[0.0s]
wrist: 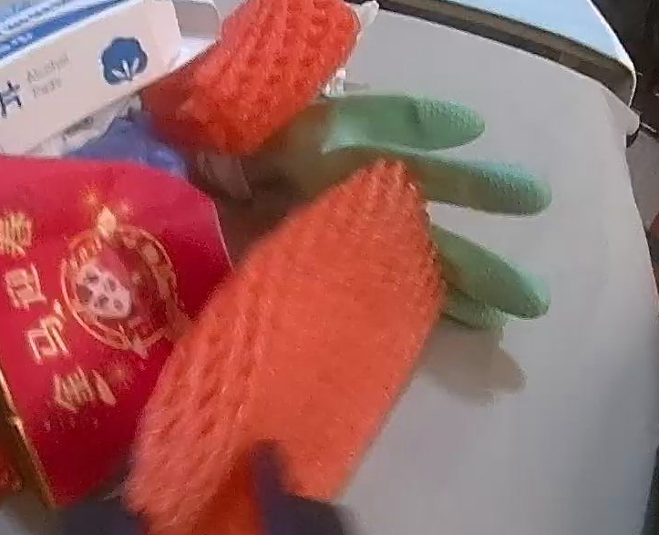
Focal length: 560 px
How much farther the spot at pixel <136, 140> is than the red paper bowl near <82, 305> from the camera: 5.4 centimeters.
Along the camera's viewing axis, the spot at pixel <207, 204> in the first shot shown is 15.5 centimeters out.
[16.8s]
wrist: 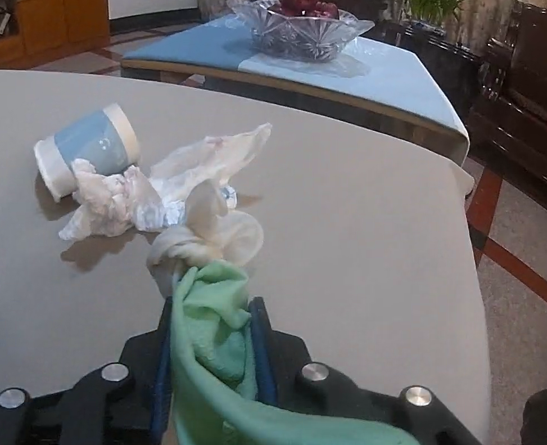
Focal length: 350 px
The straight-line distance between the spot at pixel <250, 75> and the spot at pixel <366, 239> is 34.7 centimeters.
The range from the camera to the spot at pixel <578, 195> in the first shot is 28.5 centimeters.
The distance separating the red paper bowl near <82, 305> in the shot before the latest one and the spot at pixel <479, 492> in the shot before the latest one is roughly 12.6 centimeters.
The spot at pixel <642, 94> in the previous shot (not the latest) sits 170.4 centimeters from the camera.
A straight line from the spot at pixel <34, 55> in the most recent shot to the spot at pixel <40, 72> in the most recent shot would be 233.6 centimeters long.
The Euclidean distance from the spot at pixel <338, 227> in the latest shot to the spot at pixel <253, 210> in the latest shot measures 6.0 centimeters.
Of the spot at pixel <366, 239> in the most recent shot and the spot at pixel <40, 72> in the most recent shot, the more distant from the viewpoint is the spot at pixel <40, 72> in the most recent shot.
